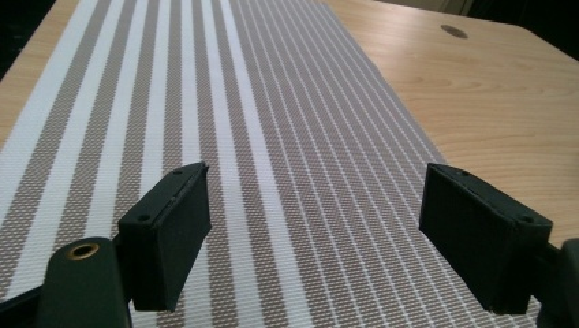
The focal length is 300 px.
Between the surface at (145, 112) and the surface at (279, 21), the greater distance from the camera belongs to the surface at (279, 21).
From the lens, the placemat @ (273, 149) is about 208 mm away.
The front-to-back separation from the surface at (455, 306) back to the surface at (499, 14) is 1067 mm.
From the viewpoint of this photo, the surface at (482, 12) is 1307 mm away.
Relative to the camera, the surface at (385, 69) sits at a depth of 337 mm.
